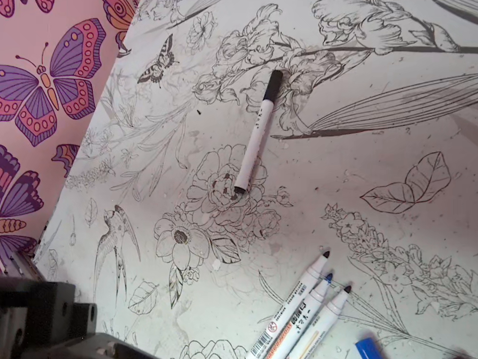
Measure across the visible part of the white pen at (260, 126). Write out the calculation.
Physical size ≈ 13.9 cm
Opposite edges: (238, 195), (279, 71)
Size in the image = sqrt((279 - 238)^2 + (195 - 71)^2) = 131 px
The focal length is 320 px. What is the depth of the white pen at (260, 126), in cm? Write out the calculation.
Depth = focal length * physical size / size in the image = 320 * 13.9 / 131 = 34.0 cm
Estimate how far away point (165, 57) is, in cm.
51.4
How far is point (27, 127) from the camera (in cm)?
61.1
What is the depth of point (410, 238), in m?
0.257
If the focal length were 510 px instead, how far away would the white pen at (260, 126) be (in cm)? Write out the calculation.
Depth = focal length * physical size / size in the image = 510 * 13.9 / 131 = 54.1 cm
